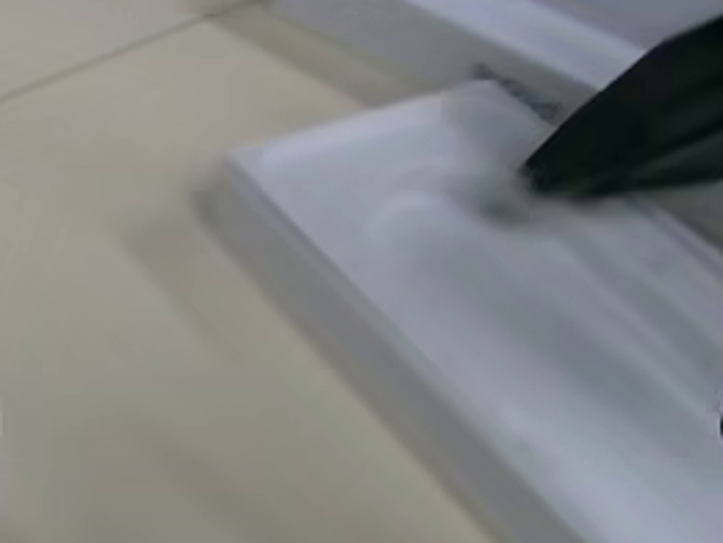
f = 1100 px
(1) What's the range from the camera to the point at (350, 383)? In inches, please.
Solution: The camera is 9.3 in from the point at (350, 383).
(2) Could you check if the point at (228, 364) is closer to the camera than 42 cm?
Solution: yep
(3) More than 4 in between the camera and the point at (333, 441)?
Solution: yep
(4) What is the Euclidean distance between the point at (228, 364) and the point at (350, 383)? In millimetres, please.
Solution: Best guess: 27 mm.
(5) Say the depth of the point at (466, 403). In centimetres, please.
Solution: The depth is 22.7 cm.
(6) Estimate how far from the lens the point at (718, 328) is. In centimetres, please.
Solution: The point at (718, 328) sits about 26.7 cm away.
